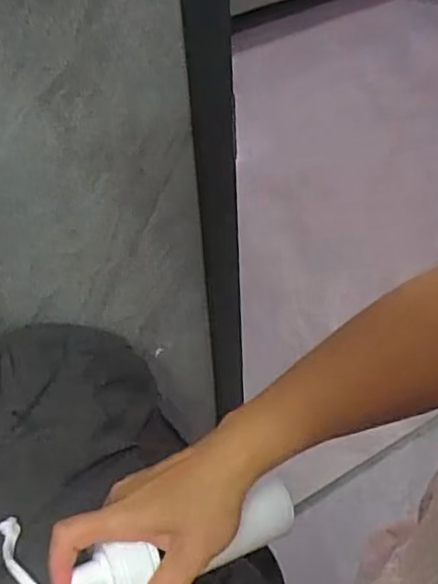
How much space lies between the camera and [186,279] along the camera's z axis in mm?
717

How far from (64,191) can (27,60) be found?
4.82 inches

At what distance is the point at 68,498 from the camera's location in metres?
0.501

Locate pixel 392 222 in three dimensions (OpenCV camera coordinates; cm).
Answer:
(53.7, -21.7, 196.1)

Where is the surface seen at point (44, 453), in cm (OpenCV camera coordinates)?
(-14.4, 13.2, 51.2)

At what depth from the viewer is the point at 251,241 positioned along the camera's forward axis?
1828mm

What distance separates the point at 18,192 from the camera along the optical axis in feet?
1.703

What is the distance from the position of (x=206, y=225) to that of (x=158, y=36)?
0.311m

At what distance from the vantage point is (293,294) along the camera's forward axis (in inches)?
68.30

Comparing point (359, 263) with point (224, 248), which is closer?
point (224, 248)

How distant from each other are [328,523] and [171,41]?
3.551ft

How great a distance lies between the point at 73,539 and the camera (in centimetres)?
37.5

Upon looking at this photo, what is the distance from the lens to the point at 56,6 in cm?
43.5

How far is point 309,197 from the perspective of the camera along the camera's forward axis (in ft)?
6.394

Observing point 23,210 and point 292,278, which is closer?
point 23,210

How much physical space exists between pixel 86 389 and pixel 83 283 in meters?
0.123

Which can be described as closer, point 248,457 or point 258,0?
point 248,457

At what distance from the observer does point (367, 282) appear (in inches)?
72.09

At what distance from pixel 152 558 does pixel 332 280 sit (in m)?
1.461

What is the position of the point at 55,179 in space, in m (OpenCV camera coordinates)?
(-0.141, -0.097, 0.530)

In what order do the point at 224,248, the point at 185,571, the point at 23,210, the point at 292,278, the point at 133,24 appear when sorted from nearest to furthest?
the point at 185,571 < the point at 133,24 < the point at 23,210 < the point at 224,248 < the point at 292,278

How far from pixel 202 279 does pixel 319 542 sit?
0.791 metres

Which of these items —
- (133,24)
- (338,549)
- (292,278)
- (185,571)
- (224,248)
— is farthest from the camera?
(292,278)
